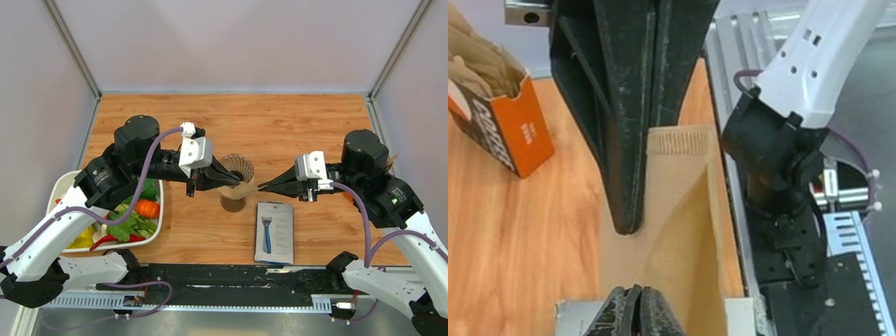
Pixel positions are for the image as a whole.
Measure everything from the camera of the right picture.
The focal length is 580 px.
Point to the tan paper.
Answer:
(682, 213)

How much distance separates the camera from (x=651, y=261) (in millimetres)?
190

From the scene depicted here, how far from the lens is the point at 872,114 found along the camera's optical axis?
2.323 feet

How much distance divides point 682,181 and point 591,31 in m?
0.070

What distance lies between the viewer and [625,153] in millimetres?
186

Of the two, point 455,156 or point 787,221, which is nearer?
point 787,221

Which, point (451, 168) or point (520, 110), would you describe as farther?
point (451, 168)

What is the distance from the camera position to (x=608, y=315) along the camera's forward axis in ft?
0.386

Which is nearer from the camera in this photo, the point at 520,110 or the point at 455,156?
the point at 520,110

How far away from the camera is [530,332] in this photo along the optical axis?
1.859 feet

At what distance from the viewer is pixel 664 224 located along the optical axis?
0.606 feet

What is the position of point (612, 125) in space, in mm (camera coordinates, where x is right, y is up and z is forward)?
(-20, 14, 195)

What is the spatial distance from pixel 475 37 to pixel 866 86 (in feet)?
1.514

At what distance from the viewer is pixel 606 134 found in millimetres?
206

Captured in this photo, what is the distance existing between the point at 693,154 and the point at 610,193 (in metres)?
0.044

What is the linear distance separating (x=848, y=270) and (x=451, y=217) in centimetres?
44.5

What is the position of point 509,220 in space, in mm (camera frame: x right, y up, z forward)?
(-188, -60, 654)

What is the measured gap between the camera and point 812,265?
1.910 ft
